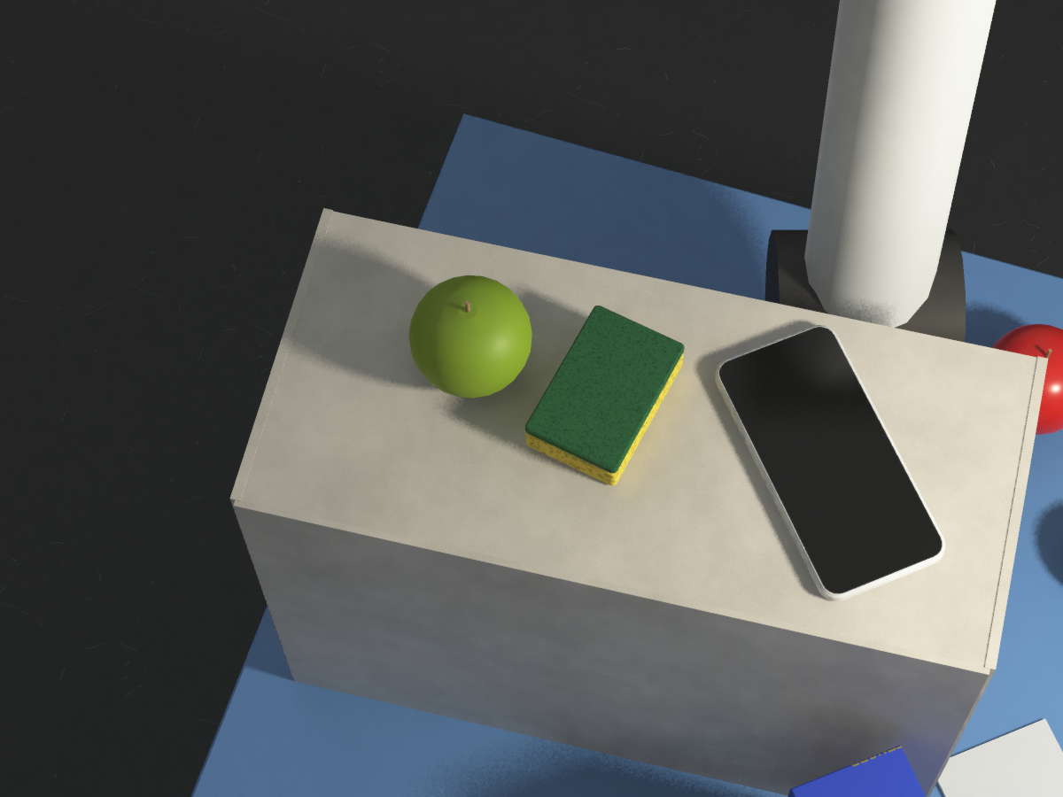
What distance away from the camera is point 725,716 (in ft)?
4.68

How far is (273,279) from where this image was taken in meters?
2.53

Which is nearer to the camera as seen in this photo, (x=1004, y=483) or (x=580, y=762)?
(x=1004, y=483)

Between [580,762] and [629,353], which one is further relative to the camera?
[580,762]

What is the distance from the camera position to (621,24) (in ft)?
8.75

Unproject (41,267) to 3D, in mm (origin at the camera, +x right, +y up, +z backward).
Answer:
(-536, 143, -2545)

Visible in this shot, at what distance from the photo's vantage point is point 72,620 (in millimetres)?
2372

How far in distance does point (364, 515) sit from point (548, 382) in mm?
131

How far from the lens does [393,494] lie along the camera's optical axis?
130.0cm

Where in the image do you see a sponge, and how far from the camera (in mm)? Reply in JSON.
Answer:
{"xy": [604, 395], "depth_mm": 1296}

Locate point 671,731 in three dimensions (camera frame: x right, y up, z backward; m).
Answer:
(0.089, -0.211, -1.479)

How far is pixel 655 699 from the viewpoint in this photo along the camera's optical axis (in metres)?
1.43

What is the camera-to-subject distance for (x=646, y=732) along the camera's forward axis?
1.50m

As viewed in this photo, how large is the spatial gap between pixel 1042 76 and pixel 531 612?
1.49 meters

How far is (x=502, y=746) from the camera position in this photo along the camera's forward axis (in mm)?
1563

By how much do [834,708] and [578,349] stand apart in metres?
0.26

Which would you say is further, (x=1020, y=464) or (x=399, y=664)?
(x=399, y=664)

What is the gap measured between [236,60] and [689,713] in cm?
141.7
